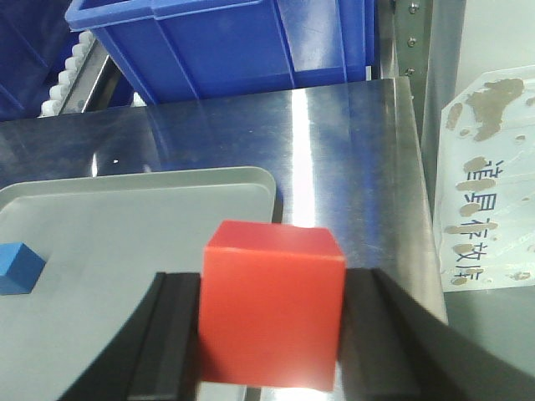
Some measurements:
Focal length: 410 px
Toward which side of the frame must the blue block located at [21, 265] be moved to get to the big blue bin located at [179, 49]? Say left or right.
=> right
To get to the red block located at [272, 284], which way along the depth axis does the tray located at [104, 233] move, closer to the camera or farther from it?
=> closer
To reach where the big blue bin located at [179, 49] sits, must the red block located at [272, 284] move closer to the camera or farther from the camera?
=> farther
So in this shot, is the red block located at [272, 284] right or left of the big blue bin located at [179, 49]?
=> right
